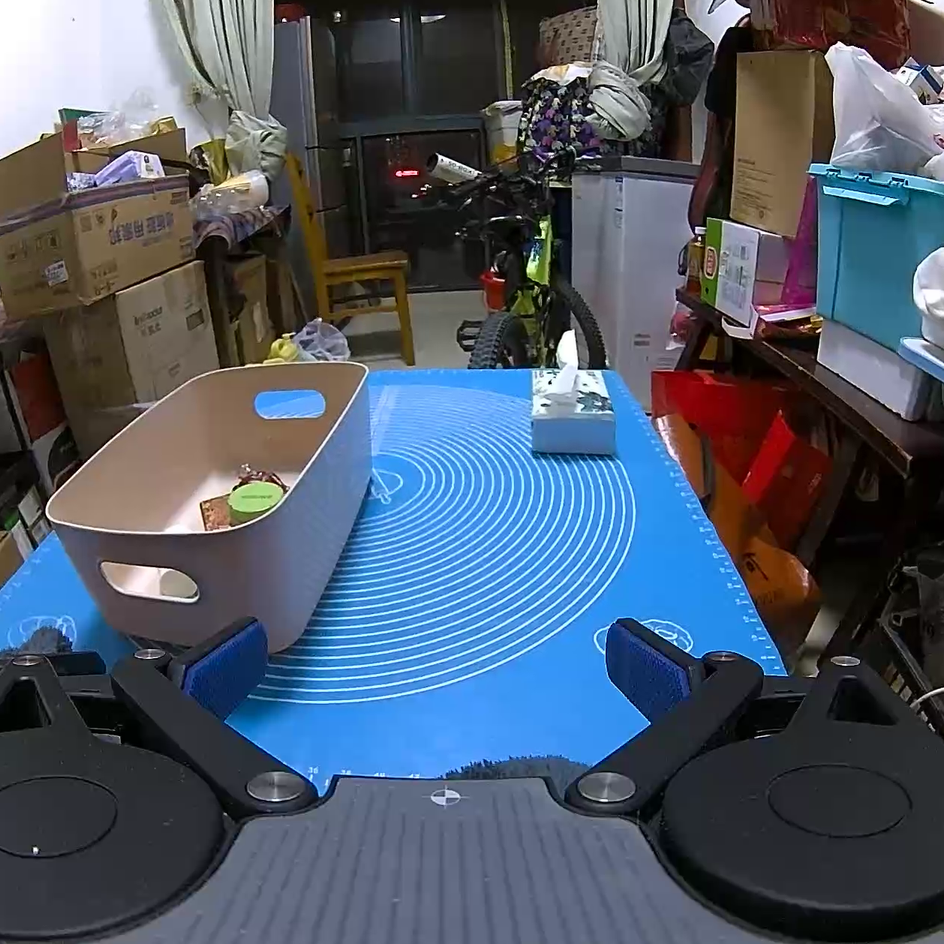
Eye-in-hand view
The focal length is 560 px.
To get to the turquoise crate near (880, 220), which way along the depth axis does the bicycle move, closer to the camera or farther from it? Closer.
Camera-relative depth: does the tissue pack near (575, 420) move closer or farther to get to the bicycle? Farther.
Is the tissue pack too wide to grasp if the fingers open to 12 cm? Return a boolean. False
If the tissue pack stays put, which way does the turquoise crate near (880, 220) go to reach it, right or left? Left.
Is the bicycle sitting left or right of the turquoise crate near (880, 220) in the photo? Left.
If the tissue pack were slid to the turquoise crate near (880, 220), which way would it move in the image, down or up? Up.
